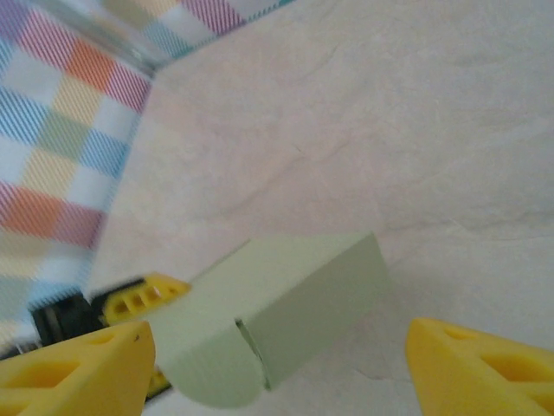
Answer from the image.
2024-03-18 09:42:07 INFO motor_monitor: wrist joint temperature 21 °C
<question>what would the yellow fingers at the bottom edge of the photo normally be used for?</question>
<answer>they're normally used for gripping and picking things up.</answer>
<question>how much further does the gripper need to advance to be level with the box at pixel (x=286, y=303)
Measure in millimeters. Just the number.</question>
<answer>66</answer>
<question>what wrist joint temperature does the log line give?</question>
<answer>21 °c</answer>
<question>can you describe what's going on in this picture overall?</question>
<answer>a pale green box sits on a light, stone-look surface, with yellow gripper fingers showing at the bottom edge. there's another yellow and black object beside the box on the left. a colourful checked cloth runs along the left side and top of the view.</answer>
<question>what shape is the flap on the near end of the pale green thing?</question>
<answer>it's a flat flap with a rounded, curved edge.</answer>
